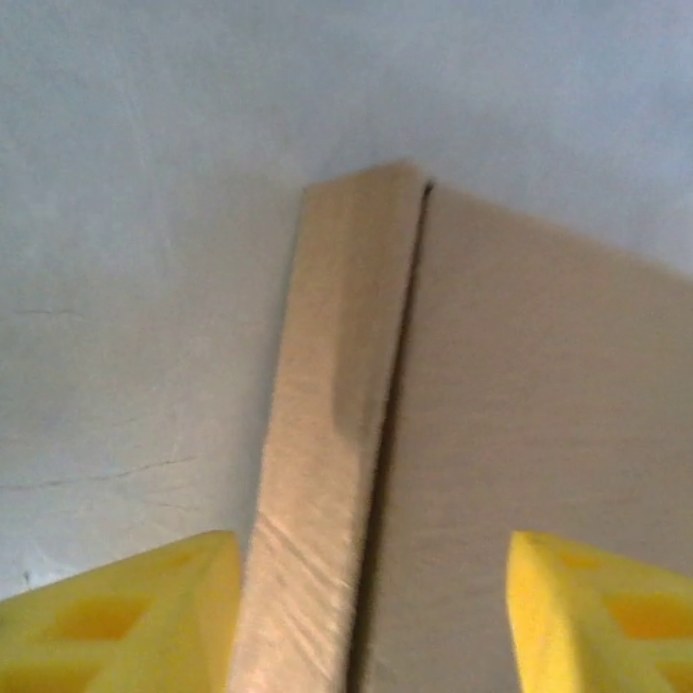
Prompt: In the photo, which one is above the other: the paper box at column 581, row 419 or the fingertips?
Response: the paper box at column 581, row 419

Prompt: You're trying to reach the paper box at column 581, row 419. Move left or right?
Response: right

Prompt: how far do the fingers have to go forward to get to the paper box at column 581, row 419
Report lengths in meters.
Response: 0.055

